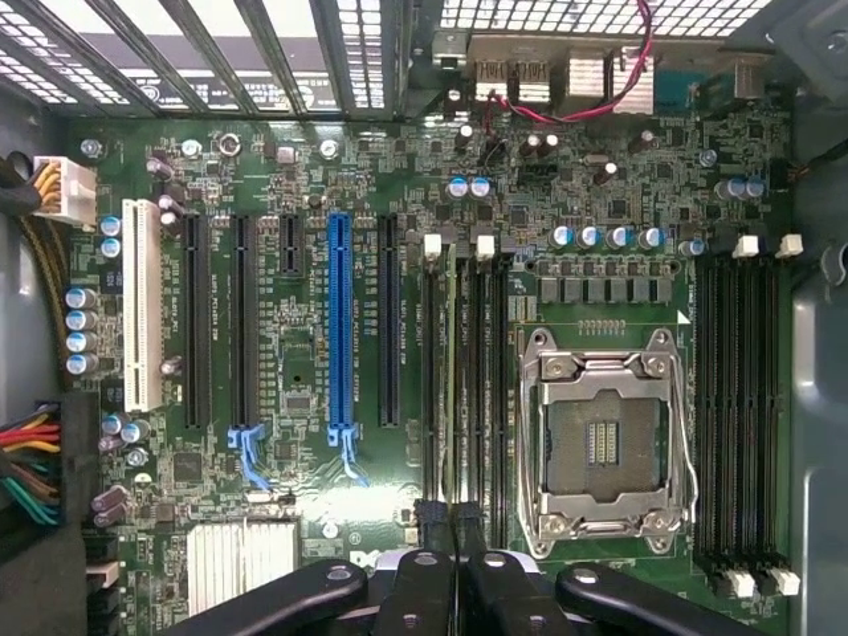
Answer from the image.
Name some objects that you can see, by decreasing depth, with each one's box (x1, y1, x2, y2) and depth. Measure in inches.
- black memory slot: [757, 262, 780, 558]; 9.3 in
- black memory slot: [737, 261, 763, 560]; 9.2 in
- black memory slot: [694, 258, 718, 571]; 9.2 in
- black memory slot: [718, 261, 739, 555]; 9.2 in
- silver CPU socket: [517, 329, 697, 558]; 9.2 in
- black memory slot: [489, 258, 509, 549]; 9.1 in
- black memory slot: [465, 264, 489, 505]; 9.1 in
- black memory slot: [450, 257, 469, 501]; 9.0 in
- black memory slot: [421, 270, 439, 501]; 9.0 in
- green motherboard: [68, 107, 792, 636]; 9.0 in
- black memory slot: [378, 215, 400, 428]; 8.9 in
- black memory slot: [231, 216, 258, 428]; 8.7 in
- blue expansion slot: [327, 212, 364, 484]; 8.7 in
- black expansion slot: [280, 213, 305, 278]; 8.6 in
- black memory slot: [182, 216, 211, 429]; 8.5 in
- white expansion slot: [122, 200, 163, 412]; 8.2 in
- white power connector: [33, 156, 97, 227]; 8.0 in
- multicolored cable bundle: [0, 405, 61, 526]; 7.4 in

